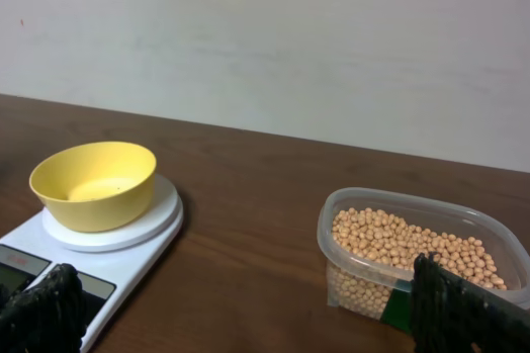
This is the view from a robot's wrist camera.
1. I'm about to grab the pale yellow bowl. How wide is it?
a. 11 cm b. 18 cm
a. 11 cm
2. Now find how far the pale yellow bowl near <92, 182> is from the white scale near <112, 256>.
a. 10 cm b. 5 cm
a. 10 cm
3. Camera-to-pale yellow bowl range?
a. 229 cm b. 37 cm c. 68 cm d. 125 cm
b. 37 cm
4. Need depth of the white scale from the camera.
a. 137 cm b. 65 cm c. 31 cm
c. 31 cm
